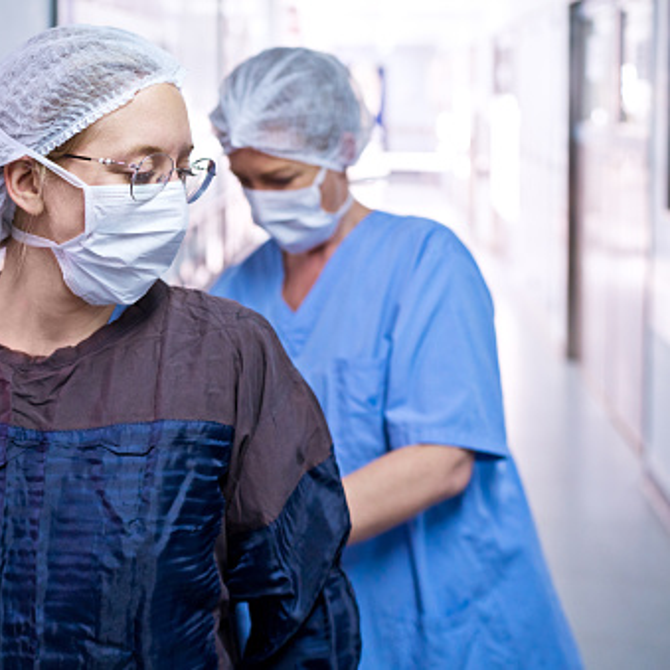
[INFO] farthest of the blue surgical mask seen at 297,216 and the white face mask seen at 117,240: The blue surgical mask.
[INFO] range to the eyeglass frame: 1.46 m.
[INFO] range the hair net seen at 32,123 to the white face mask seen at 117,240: 0.12 m.
